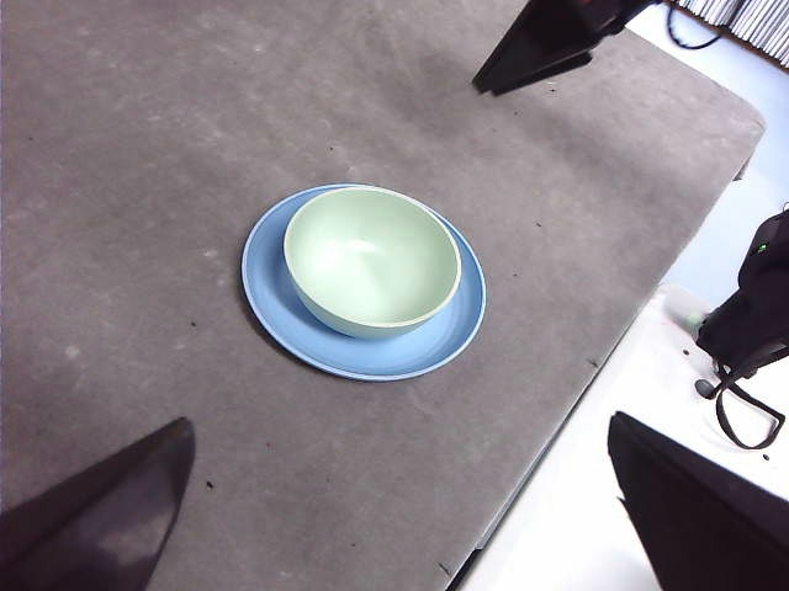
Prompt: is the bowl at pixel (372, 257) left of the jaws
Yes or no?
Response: Yes.

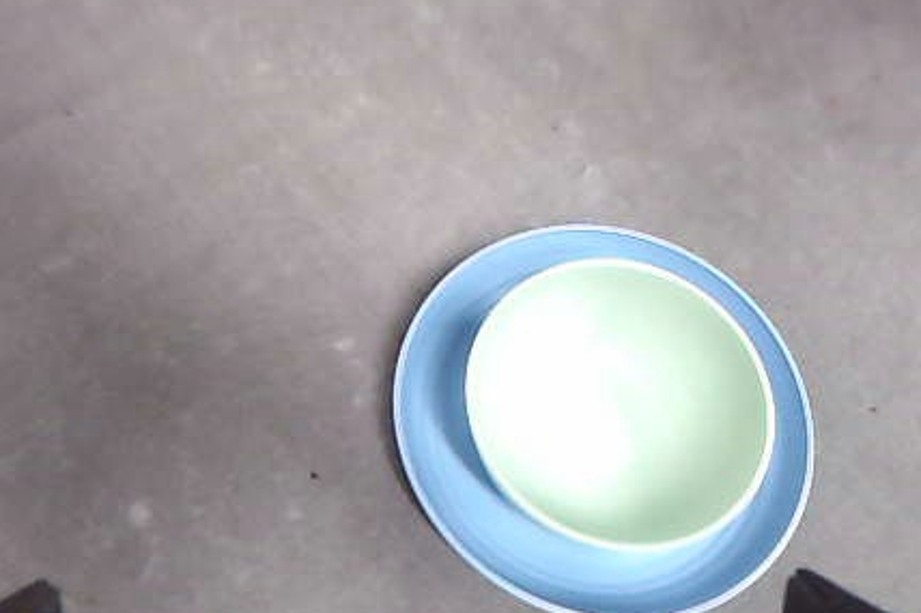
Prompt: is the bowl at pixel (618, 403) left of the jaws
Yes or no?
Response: No.

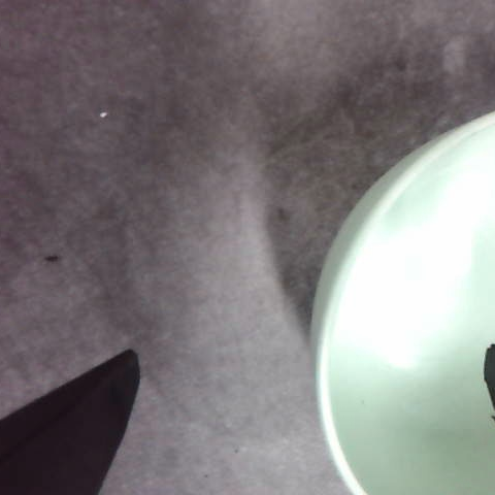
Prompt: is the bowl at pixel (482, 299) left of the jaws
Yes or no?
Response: No.

